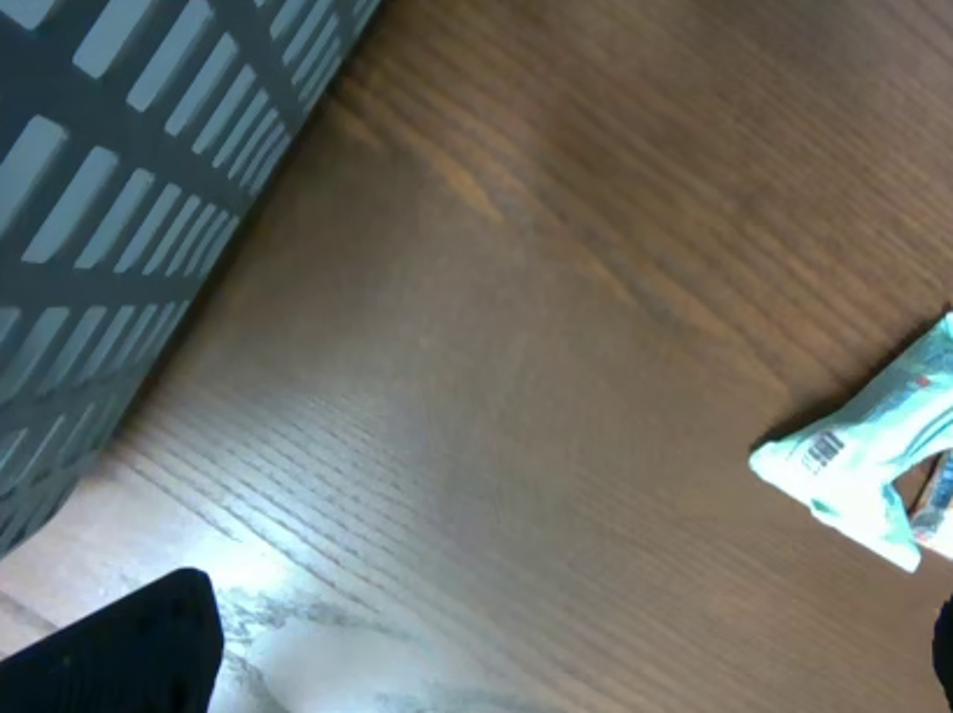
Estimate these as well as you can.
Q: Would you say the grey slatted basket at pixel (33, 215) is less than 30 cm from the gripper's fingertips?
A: yes
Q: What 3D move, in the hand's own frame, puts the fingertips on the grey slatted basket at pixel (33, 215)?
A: left 10.2 cm, up 3.2 cm and forward 6.9 cm
